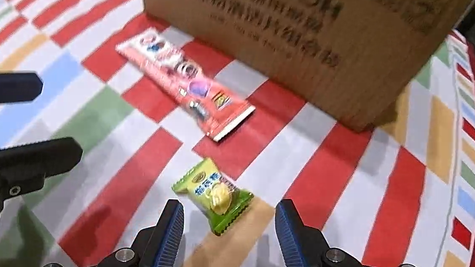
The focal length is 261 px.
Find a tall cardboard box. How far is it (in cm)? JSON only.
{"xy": [293, 2], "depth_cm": 14.3}
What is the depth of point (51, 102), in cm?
18.2
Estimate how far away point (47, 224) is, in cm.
13.8
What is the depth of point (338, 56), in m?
0.15
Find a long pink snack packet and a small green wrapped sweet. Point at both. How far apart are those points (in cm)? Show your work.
Long pink snack packet: pixel (185, 82), depth ≈ 19.1 cm
Small green wrapped sweet: pixel (215, 195), depth ≈ 14.9 cm
Gap across the image ≈ 7.9 cm
Depth gap = 19.1 - 14.9 = 4.2 cm
Distance = √(gap across the image² + depth gap²) = √(7.9² + 4.2²) = 8.9 cm
